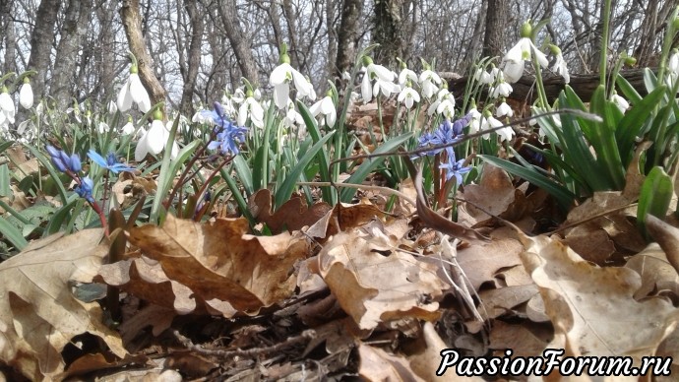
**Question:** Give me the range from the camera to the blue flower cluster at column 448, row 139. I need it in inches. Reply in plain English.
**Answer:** Roughly 19.7 inches from the viewpoint.

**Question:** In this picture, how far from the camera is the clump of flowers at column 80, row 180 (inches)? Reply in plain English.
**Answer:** The depth is 15.6 inches.

